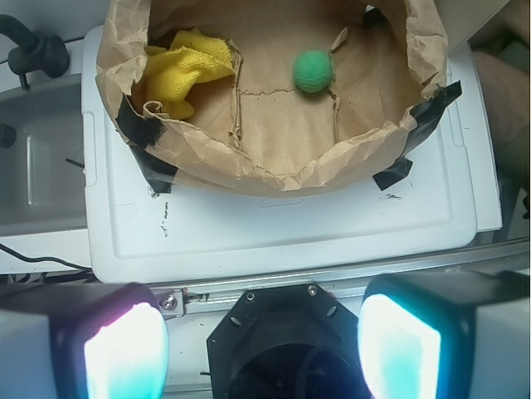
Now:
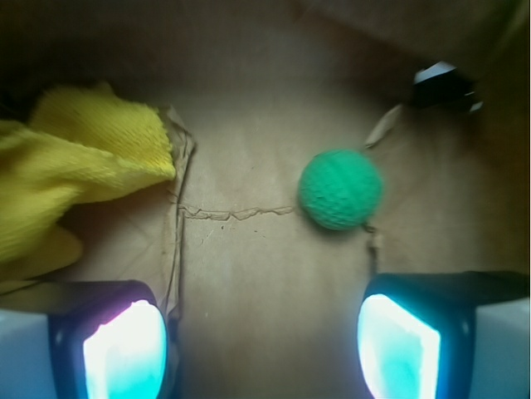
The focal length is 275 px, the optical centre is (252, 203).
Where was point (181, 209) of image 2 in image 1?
[238, 90]
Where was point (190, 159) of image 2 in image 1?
[240, 66]
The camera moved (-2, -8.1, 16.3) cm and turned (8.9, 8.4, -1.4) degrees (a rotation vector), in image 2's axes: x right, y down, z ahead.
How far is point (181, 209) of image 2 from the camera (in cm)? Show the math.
Match in image 1: (238, 90)
Lens distortion: small
Without the rotation = (238, 90) rotated by (-8.9, -8.4, 1.4) degrees = (201, 135)
Shift in y = 135 - 209 = -74 px
Pixels from centre = 135 - 203 = -68 px
Depth = (focal length × move down - pixels from centre × move ahead) / shift = (275 × (-8.1) - (-68) × 16.3) / (-74) = (-2227.5 - (-1108.4)) / (-74) = -1119.1 / (-74) = 15.1 cm
